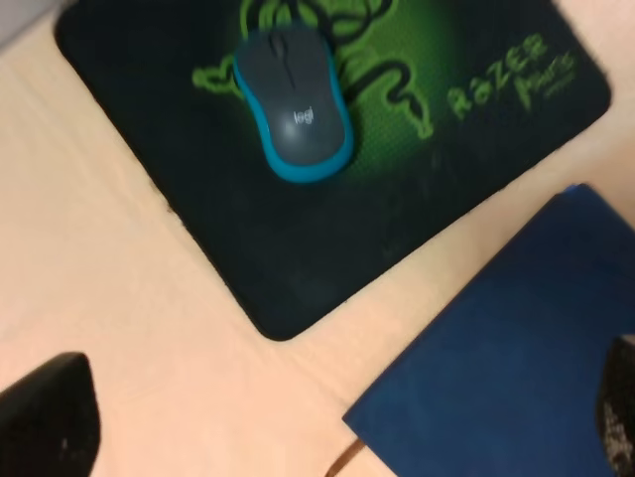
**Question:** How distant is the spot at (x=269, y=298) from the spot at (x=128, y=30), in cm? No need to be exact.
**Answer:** The segment joining the spot at (x=128, y=30) and the spot at (x=269, y=298) has a length of 19 cm.

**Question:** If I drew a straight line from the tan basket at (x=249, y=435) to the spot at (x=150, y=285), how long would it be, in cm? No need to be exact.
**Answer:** There isn't a tan basket in this view.

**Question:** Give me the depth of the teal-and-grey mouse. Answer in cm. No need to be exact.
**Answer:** The distance between the lens and the teal-and-grey mouse is 34 cm.

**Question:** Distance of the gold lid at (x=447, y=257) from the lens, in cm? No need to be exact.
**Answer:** I don't see the gold lid anywhere in the frame.

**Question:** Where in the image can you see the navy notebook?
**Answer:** (x=516, y=369)

